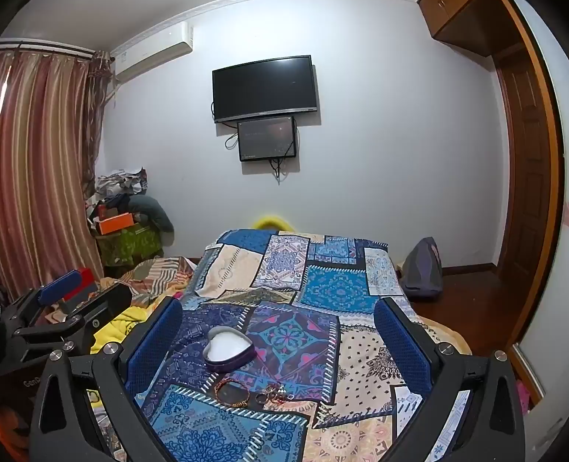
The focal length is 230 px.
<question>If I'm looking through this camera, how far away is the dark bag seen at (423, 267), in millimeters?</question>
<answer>1368 mm</answer>
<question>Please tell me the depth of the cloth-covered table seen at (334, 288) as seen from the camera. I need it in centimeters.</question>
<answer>73.6 cm</answer>
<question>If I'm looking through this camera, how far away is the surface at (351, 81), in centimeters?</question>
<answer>131.6 cm</answer>
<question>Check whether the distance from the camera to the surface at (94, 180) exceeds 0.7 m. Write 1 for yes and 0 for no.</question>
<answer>1</answer>
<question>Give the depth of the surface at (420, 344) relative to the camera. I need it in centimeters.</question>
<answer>7.3 cm</answer>
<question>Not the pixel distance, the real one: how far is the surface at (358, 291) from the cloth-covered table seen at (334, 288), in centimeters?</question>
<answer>8.2 cm</answer>
